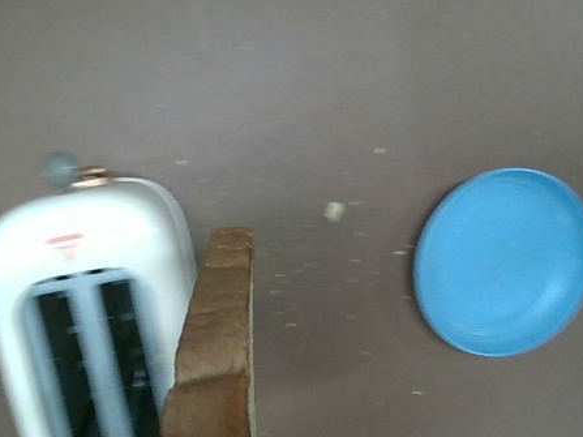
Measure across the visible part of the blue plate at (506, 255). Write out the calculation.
Physical span ≈ 19.8 cm
Opposite edges: (505, 168), (505, 355)
Span in pixels = 355 − 168 = 187 px
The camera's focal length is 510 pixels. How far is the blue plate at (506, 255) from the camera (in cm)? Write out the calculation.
Distance from the camera = focal length × physical span ÷ span in pixels = 510 × 19.8 ÷ 187 = 54.0 cm
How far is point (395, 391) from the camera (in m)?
0.56
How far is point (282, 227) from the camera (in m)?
0.51
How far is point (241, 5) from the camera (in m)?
0.47
